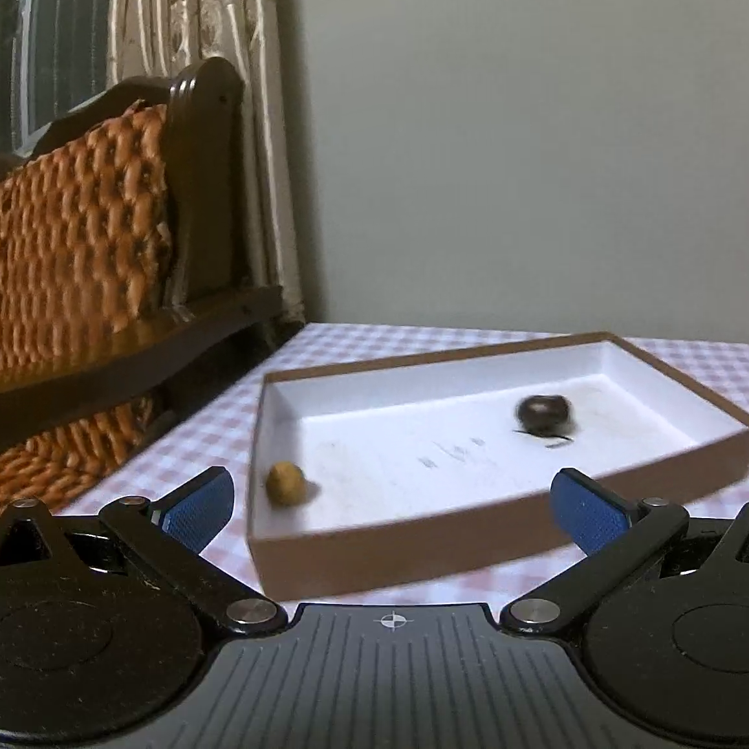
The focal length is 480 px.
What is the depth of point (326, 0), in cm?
56.6
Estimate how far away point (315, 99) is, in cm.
62.8
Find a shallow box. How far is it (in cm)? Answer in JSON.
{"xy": [711, 425], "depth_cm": 30.7}
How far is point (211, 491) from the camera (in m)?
0.12
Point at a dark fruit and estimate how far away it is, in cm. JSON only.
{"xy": [544, 413], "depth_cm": 34.6}
